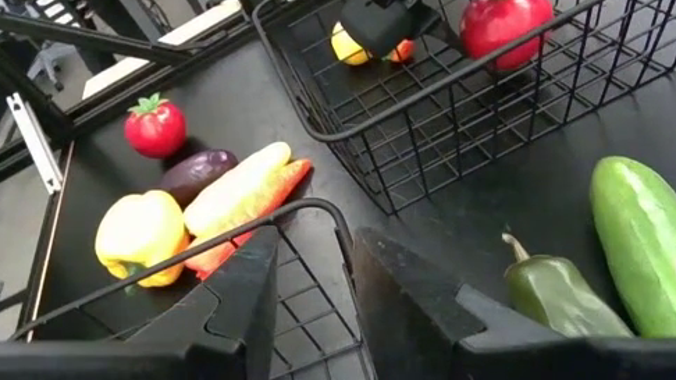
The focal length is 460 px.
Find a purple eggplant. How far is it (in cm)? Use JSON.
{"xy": [206, 164], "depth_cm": 44.2}
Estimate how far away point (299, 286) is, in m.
0.353
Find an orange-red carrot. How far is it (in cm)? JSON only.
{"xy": [271, 195], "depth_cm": 39.9}
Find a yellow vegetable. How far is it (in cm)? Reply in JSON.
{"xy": [209, 210], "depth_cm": 39.8}
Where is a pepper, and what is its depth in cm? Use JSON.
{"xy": [555, 299], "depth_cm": 23.4}
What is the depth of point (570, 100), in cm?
33.2
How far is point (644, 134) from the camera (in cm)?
30.8
